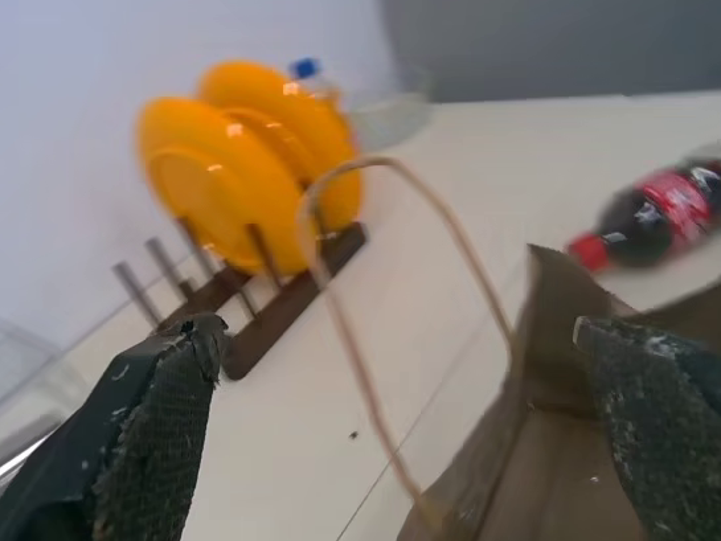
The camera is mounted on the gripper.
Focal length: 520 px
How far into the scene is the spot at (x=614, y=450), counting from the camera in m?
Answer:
0.089 m.
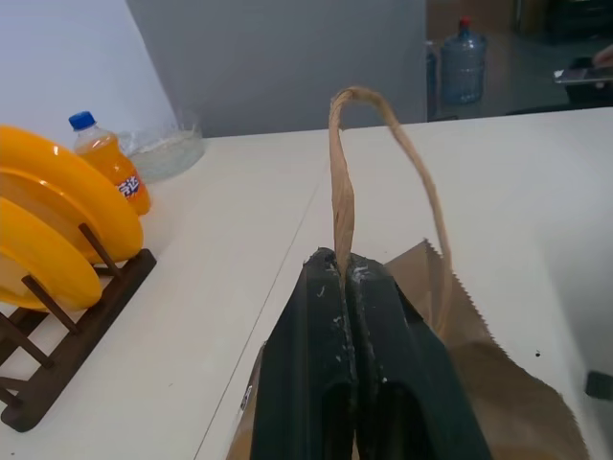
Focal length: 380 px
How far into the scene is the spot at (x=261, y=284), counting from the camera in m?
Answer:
0.398 m.
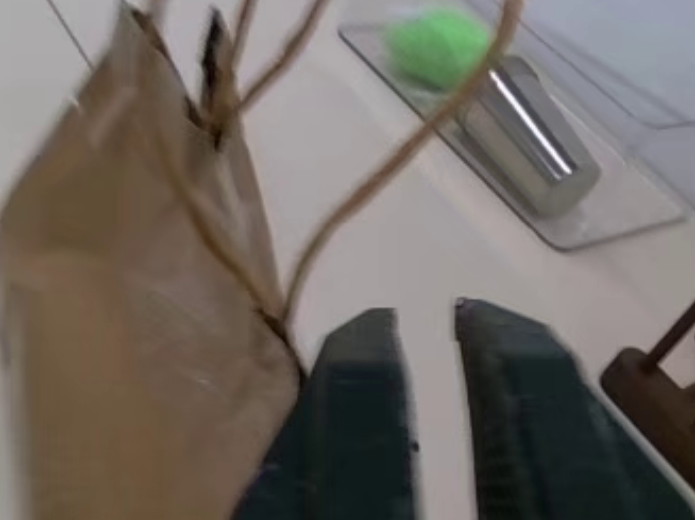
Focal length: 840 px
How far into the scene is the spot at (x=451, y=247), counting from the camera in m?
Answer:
0.445 m.
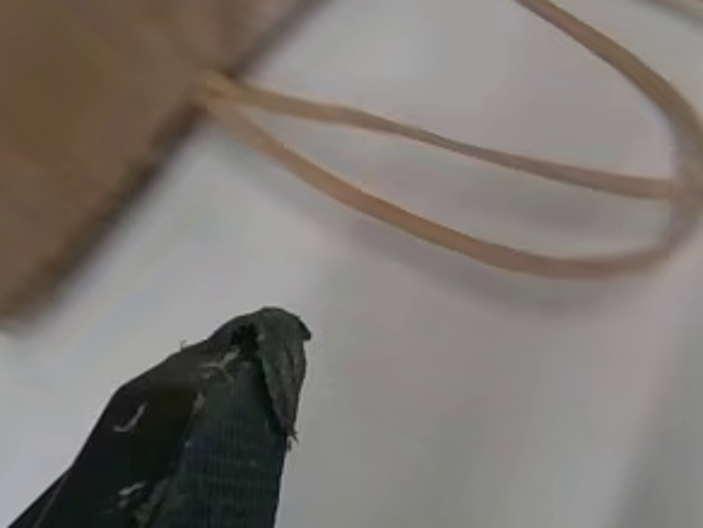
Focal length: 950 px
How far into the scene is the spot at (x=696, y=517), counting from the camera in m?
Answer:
0.160 m.
